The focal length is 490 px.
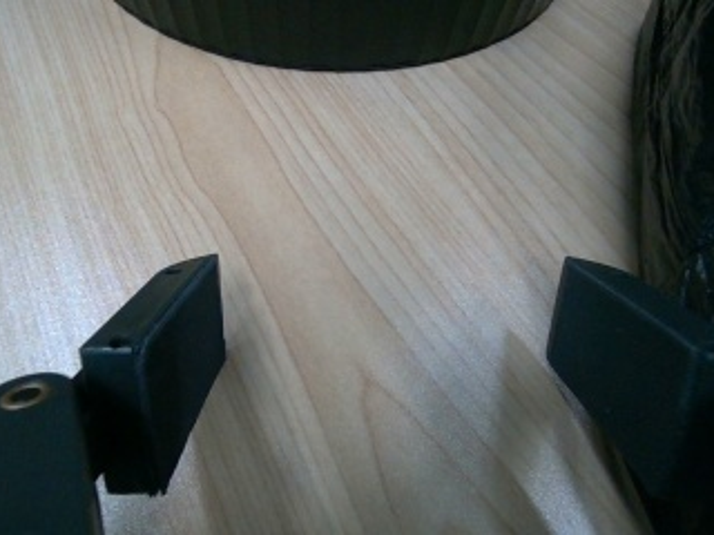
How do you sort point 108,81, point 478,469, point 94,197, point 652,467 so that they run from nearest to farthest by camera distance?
point 652,467, point 478,469, point 94,197, point 108,81

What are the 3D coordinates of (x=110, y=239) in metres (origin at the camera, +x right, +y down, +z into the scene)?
(-0.061, -0.007, 0.117)

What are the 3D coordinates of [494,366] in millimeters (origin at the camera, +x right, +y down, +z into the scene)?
(30, 22, 109)

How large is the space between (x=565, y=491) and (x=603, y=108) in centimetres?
11.4

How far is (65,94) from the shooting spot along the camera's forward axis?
0.457 ft

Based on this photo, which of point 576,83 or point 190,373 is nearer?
point 190,373

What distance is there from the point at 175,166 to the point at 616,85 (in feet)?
0.45

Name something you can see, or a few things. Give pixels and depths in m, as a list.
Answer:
- bucket (333, 23): 0.136 m

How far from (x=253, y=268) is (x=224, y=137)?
44 millimetres

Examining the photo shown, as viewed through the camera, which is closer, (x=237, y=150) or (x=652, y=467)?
(x=652, y=467)

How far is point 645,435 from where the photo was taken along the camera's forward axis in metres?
0.07

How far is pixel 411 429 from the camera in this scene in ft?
0.33

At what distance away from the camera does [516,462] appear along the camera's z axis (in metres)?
0.10

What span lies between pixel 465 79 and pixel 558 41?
4.1 centimetres

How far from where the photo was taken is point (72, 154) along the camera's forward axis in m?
0.13

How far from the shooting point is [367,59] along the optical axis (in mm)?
148

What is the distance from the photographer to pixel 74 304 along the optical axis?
10.8cm

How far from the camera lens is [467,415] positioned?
0.339 ft
